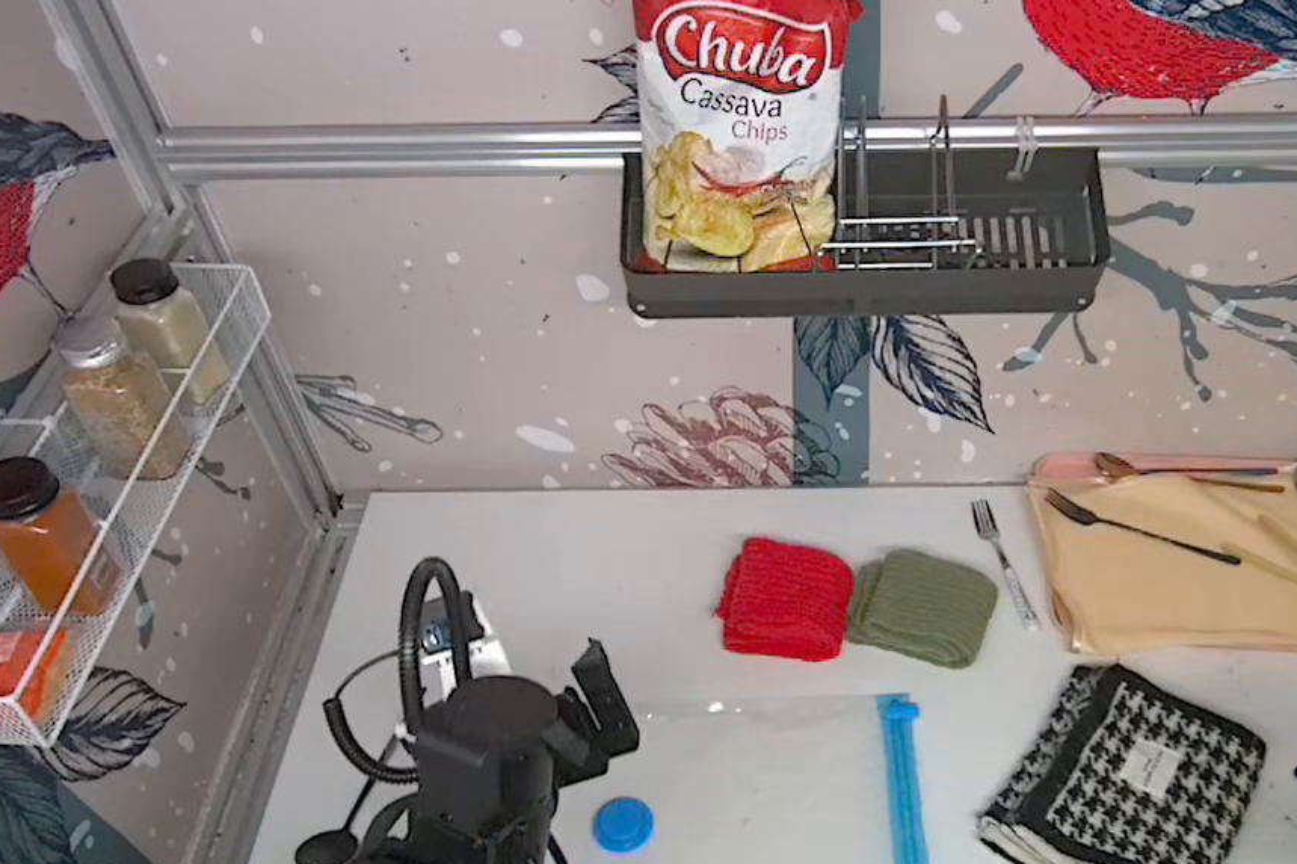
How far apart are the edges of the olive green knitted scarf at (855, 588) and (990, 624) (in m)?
0.14
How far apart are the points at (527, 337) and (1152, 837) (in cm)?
78.1
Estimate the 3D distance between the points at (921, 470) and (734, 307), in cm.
41.2
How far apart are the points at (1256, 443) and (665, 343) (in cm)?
67.1
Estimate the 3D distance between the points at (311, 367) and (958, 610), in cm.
72.3
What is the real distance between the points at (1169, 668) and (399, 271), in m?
0.86
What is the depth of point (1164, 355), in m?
1.19
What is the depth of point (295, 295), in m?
1.10
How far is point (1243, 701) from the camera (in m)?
1.06
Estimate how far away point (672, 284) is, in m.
0.92
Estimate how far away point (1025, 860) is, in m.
0.93
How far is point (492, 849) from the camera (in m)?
0.56
